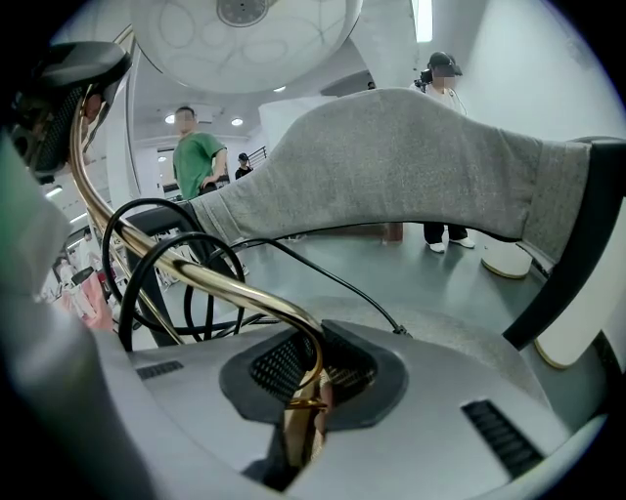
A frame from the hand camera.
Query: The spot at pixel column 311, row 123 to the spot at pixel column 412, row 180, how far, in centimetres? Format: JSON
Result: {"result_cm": 21.4}
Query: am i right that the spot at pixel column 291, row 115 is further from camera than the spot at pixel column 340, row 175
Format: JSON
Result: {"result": true}
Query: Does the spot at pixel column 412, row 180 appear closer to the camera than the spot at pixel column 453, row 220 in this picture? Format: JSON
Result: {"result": false}
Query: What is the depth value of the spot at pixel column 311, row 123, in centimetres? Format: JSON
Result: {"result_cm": 23.7}
